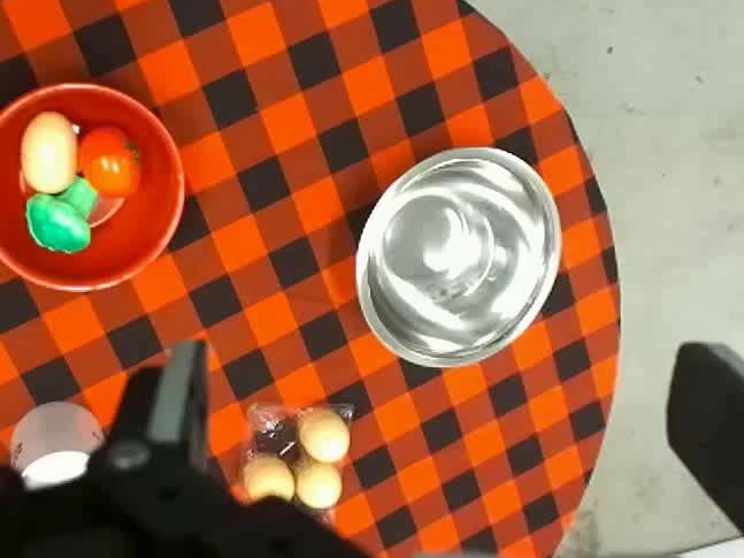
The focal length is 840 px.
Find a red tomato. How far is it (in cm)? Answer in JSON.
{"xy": [109, 163], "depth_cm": 65.8}
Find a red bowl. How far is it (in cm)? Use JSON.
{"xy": [130, 238], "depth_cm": 70.6}
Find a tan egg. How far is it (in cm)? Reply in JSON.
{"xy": [258, 474], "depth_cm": 76.0}
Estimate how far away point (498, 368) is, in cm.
86.0
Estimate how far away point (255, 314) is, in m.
0.772
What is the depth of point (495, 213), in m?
0.768
